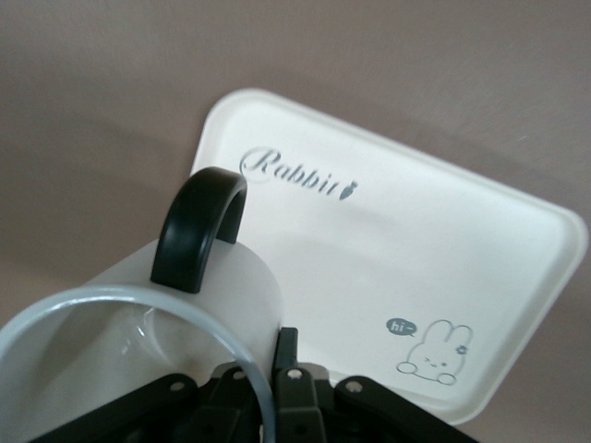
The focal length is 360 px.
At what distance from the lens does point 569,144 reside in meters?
0.267

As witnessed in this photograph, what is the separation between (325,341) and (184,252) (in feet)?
0.745

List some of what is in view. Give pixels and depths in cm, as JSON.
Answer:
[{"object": "white cup", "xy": [208, 309], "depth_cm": 10.8}, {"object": "tray", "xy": [369, 240], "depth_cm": 28.0}]

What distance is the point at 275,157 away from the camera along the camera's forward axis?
0.257 meters

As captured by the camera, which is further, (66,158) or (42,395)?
(66,158)

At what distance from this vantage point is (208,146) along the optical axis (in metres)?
0.250

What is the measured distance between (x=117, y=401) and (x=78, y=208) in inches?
8.23

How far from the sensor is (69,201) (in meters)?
0.265

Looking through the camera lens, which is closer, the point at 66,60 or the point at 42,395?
the point at 42,395

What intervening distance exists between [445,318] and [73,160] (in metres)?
0.319

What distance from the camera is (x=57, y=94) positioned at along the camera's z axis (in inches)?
9.54

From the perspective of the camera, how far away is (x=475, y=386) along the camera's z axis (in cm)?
33.0

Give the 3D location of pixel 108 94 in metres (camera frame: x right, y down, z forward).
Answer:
(-0.131, -0.090, 0.244)

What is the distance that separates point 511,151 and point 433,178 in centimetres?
6.2

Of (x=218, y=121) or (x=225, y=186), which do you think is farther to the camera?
(x=218, y=121)

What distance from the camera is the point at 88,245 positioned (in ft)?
0.904

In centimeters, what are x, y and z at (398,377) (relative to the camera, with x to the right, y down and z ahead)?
(9.1, 13.8, 32.3)

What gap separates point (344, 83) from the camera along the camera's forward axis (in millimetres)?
248
